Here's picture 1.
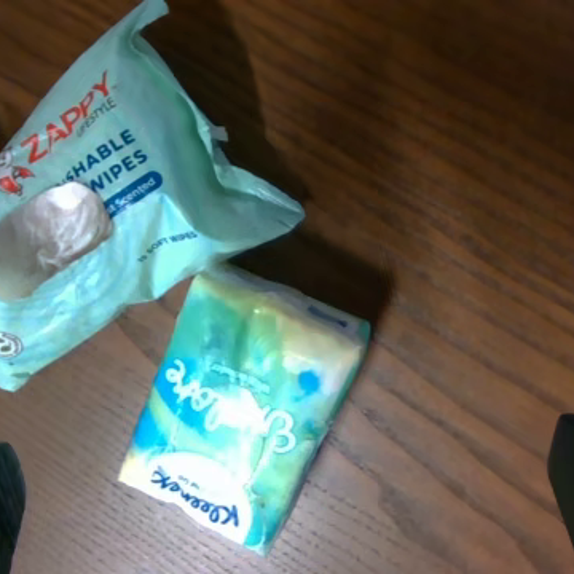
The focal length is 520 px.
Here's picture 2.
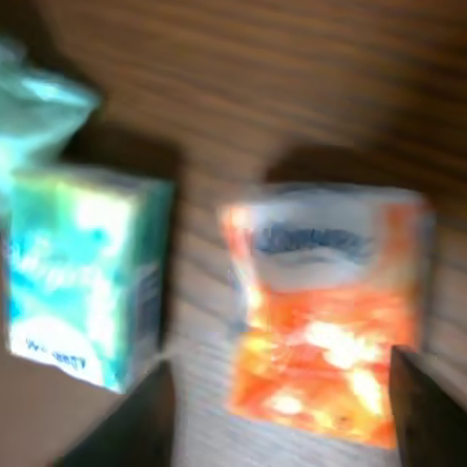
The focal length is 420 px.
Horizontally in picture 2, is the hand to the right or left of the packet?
left
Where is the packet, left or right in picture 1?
left
